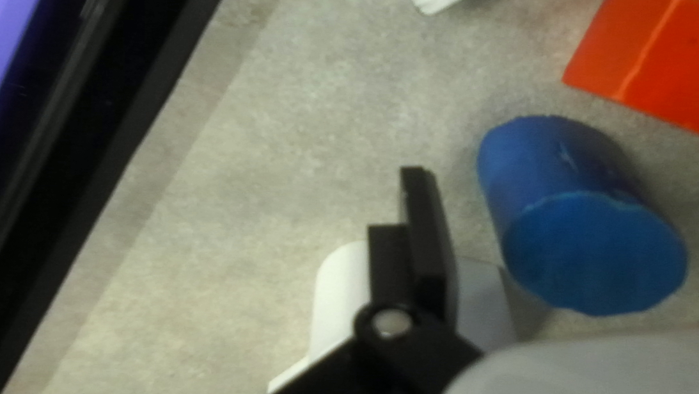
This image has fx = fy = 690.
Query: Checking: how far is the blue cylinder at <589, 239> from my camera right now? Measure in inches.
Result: 5.8
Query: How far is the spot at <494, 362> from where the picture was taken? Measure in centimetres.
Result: 8.2
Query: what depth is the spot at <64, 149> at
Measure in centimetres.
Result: 17.1
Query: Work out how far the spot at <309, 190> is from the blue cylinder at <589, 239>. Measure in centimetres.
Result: 7.4
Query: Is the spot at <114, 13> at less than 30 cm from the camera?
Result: yes
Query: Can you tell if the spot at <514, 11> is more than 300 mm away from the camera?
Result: no
